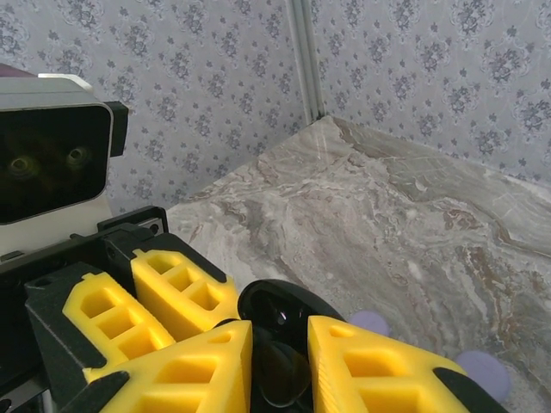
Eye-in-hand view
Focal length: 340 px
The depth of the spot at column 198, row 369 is 7.2 centimeters.
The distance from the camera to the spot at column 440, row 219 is 50.6 centimeters.
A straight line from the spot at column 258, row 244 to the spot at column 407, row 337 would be 26.0 centimeters long.
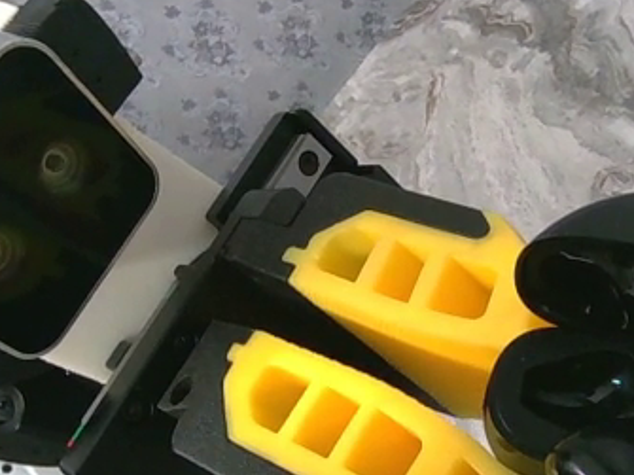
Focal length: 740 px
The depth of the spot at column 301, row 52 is 73.6 centimeters.
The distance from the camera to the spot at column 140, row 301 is 16.0 centimeters.
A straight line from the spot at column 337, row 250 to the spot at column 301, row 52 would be 62.3 centimeters long.
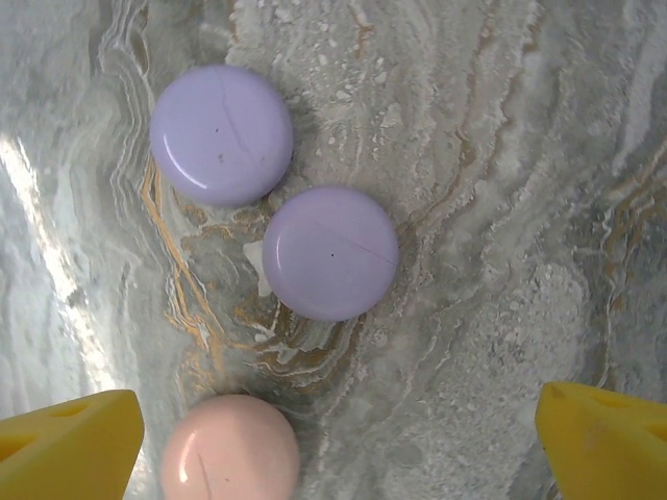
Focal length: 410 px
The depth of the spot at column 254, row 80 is 13.9 centimeters.
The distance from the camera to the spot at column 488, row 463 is 17.0 centimeters.
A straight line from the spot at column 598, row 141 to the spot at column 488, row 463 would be 14.3 centimeters long.
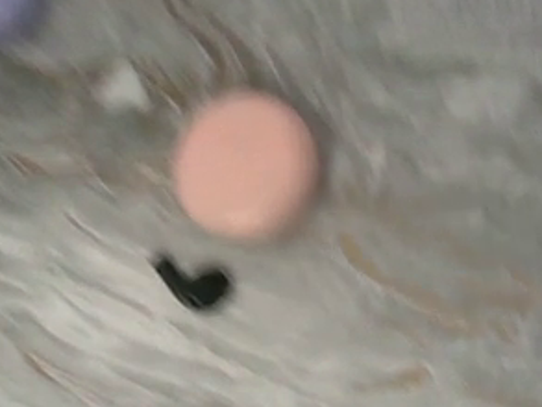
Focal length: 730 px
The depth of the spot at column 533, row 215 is 22.0 centimeters.
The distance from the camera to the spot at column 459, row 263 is 22.5 centimeters.
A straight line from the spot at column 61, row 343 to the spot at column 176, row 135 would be 9.0 centimeters long.
